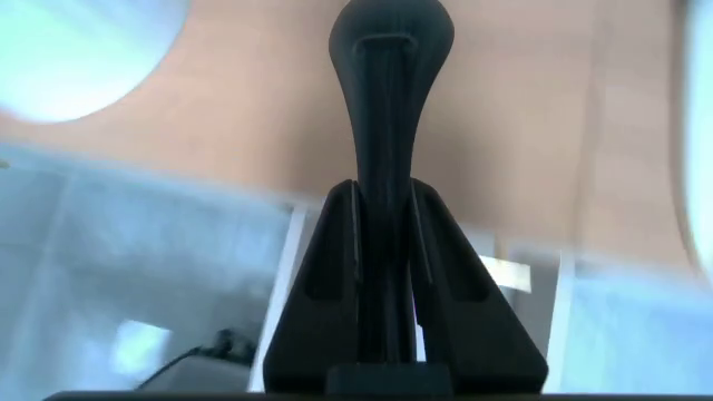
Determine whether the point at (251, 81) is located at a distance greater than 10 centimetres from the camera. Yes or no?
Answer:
Yes.
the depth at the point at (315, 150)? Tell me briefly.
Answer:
Depth: 21.6 centimetres.
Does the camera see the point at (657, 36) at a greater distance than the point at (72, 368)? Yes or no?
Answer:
No.
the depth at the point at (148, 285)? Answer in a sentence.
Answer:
The point at (148, 285) sits about 101.9 centimetres away.
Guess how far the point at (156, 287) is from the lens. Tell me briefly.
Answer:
Maybe 101.5 centimetres.
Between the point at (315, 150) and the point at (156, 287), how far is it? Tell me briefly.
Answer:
About 100.1 centimetres apart.
